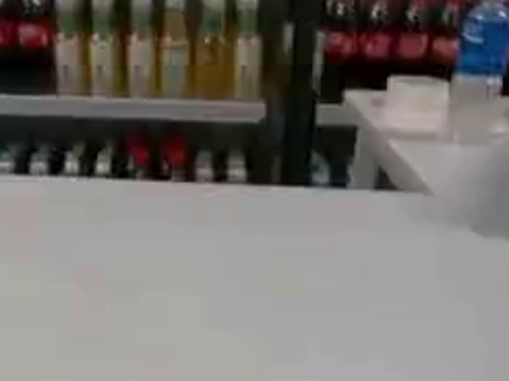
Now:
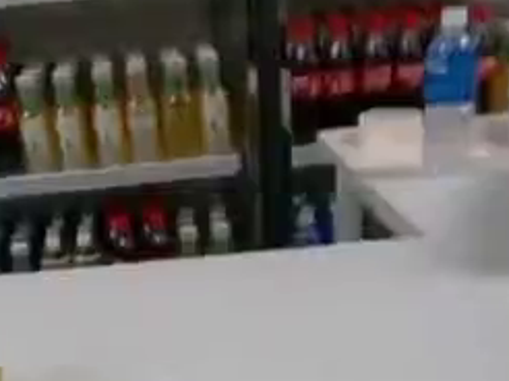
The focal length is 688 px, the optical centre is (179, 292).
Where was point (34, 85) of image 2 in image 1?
[72, 7]
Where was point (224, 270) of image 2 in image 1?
[236, 201]
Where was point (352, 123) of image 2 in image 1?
[381, 87]
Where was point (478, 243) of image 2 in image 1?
[485, 208]
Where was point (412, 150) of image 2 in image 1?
[436, 118]
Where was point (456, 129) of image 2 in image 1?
[481, 103]
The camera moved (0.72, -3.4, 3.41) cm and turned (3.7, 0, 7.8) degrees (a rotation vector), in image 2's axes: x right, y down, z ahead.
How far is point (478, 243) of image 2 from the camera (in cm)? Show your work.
In image 1: (485, 208)
Lens distortion: small
Without the rotation = (485, 208) rotated by (-3.7, 0, -7.8) degrees = (472, 212)
Parallax in y = 212 − 243 = -31 px
Pixels from centre = 212 − 292 = -80 px
Depth = (focal length × move down − pixels from centre × move ahead) / parallax = (688 × (-3.4) − (-80) × 3.41) / (-31) = (-2339.2 − (-272.8)) / (-31) = -2066.4 / (-31) = 66.7 cm
